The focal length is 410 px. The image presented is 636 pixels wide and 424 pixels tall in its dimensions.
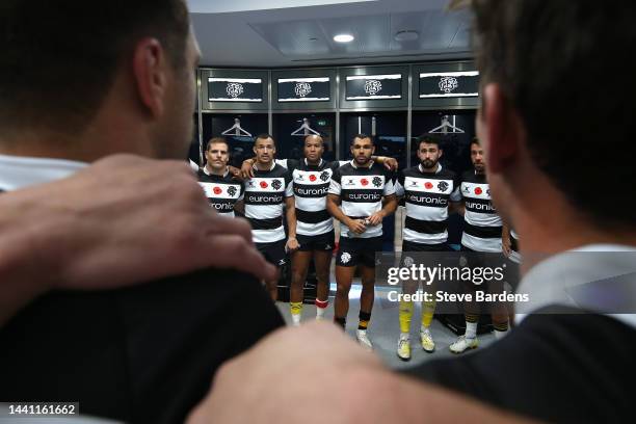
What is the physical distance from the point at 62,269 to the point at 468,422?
0.37 m

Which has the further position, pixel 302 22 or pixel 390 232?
pixel 390 232

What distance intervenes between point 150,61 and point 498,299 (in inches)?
143

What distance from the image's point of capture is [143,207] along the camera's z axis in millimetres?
428

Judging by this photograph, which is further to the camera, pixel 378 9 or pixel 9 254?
pixel 378 9

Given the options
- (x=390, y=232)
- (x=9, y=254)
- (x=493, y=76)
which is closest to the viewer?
(x=9, y=254)

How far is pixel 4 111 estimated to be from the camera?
50cm

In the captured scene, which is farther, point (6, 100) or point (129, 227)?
point (6, 100)

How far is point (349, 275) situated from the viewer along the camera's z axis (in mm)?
3680

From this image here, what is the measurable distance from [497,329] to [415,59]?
11.2ft

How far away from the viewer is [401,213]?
521 centimetres

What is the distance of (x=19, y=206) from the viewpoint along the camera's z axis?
1.31ft

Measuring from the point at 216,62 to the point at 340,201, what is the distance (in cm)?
297

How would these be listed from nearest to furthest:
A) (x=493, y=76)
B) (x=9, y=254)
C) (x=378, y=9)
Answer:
(x=9, y=254) < (x=493, y=76) < (x=378, y=9)

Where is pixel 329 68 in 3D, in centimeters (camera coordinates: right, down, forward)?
(16, -192, 553)

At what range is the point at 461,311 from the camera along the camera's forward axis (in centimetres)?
387

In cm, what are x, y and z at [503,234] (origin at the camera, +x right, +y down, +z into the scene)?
(159, 19, 355)

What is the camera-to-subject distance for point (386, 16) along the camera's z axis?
12.1ft

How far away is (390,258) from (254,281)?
4472 mm

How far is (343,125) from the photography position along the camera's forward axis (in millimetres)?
5820

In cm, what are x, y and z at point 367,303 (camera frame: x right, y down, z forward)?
(43, 81, 365)

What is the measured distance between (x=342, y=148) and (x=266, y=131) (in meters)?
1.14

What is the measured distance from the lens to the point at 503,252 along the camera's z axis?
11.7 feet
